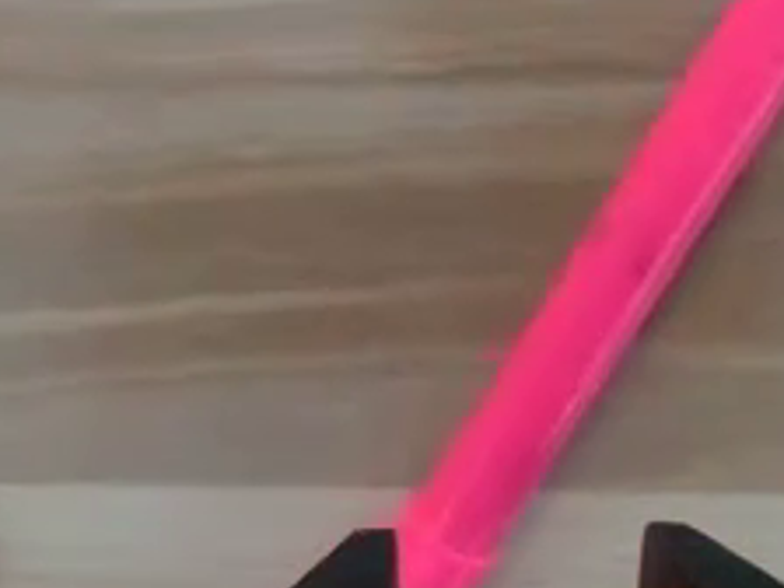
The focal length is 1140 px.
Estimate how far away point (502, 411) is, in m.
0.12
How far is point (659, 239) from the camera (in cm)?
11.1
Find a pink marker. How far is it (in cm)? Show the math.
Position in the image: (645, 236)
Endpoints: (585, 231), (671, 285)
Apparent size = sqrt((671 - 585)^2 + (285 - 231)^2) = 102 px
True size ≈ 1.0 cm
Distance from the camera = focal length * true size / apparent size = 1140 * 1.0 / 102 = 11.2 cm
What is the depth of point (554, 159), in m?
0.12
